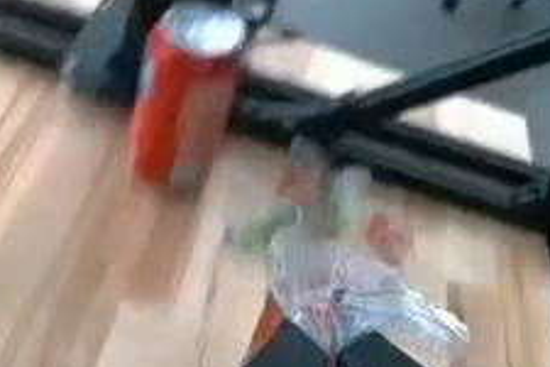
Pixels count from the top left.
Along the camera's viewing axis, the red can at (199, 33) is 51.8 centimetres out.
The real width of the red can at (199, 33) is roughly 6.2 centimetres.
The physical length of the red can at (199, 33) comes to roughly 13.1 centimetres.
